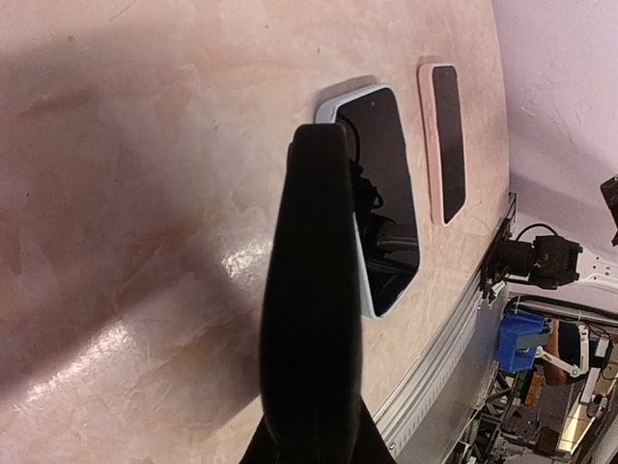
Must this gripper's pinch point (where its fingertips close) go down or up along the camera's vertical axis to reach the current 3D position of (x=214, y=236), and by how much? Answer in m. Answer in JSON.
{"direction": "up", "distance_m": 0.049}

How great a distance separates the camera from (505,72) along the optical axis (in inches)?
22.97

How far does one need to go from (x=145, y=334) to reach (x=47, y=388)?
46 mm

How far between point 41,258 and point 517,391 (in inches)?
175.04

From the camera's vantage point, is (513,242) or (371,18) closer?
(371,18)

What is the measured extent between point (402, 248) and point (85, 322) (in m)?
0.20

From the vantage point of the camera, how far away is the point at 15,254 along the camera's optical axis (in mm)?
81

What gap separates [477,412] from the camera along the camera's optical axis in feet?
0.23

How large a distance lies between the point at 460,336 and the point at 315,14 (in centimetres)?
45.0

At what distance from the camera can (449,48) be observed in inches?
12.20

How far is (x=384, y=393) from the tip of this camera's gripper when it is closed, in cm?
23.1

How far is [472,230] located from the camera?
423mm

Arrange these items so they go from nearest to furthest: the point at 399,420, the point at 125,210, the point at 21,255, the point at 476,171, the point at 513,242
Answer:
the point at 21,255, the point at 125,210, the point at 399,420, the point at 476,171, the point at 513,242

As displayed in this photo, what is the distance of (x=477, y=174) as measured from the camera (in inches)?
16.36

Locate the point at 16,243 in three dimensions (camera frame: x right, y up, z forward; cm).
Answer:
(-9.4, -0.3, 8.1)

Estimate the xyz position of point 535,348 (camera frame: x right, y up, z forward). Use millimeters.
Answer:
(649, -334, 798)

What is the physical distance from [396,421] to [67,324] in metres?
0.34

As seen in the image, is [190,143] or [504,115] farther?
[504,115]

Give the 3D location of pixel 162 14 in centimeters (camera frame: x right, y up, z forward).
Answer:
(-5.7, 8.3, 10.4)

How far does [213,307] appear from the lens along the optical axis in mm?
143

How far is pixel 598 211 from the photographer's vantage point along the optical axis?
0.56 meters

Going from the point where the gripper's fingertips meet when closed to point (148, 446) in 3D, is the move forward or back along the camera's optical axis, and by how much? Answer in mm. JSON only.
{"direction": "back", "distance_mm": 27}

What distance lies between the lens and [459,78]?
33.6 cm

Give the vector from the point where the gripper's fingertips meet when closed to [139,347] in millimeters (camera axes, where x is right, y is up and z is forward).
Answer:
(-68, 6, 23)

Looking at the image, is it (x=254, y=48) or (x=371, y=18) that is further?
(x=371, y=18)

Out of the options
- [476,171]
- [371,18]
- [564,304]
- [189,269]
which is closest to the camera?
[189,269]

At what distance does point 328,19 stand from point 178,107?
0.11 metres
